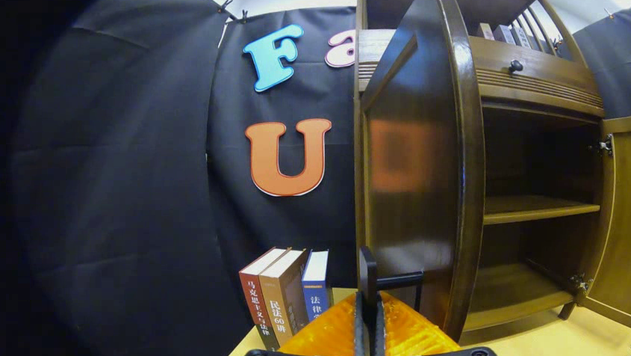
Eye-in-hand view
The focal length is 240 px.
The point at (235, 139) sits 85.3 cm from the camera.
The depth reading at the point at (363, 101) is 32.9 cm.
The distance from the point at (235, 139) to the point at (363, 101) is 64.2 cm.
